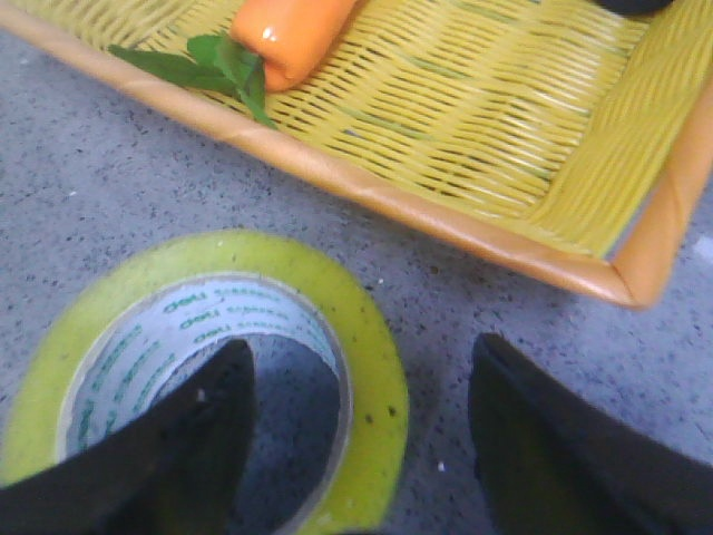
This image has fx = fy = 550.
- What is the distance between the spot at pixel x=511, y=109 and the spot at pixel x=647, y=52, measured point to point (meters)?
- about 0.062 meters
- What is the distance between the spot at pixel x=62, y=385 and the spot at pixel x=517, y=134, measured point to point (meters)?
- about 0.196 meters
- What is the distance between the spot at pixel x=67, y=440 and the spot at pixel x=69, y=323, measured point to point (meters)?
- about 0.034 meters
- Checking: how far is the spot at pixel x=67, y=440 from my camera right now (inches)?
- about 5.9 inches
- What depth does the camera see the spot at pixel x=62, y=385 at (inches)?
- about 6.2 inches
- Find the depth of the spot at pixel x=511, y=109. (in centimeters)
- about 24.6 centimeters
